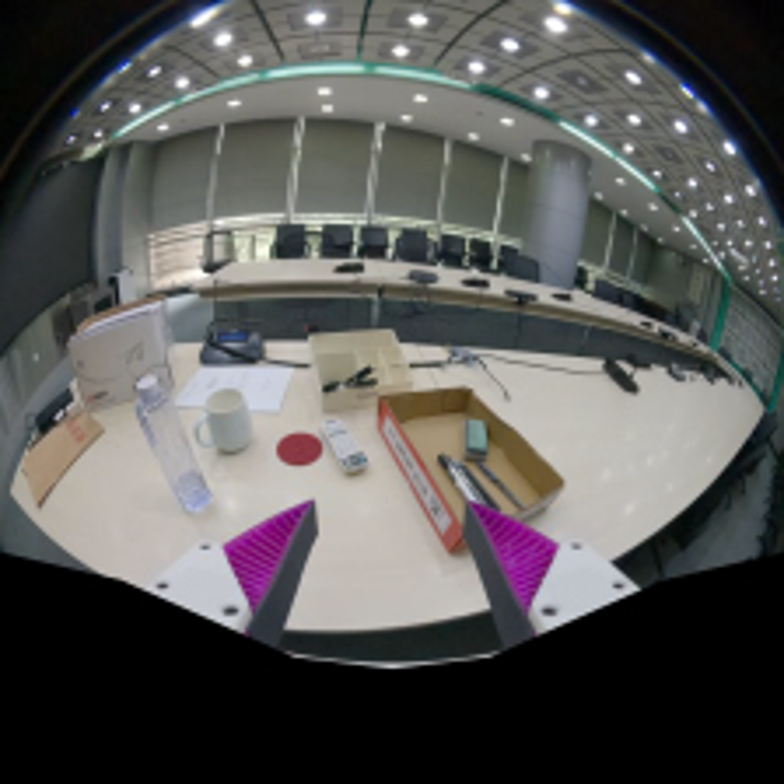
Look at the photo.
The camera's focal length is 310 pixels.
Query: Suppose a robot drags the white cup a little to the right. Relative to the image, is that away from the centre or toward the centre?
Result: Toward the centre.
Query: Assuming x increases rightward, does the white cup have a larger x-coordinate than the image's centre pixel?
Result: No.
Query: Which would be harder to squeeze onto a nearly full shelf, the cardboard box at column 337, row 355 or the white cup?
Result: The cardboard box.
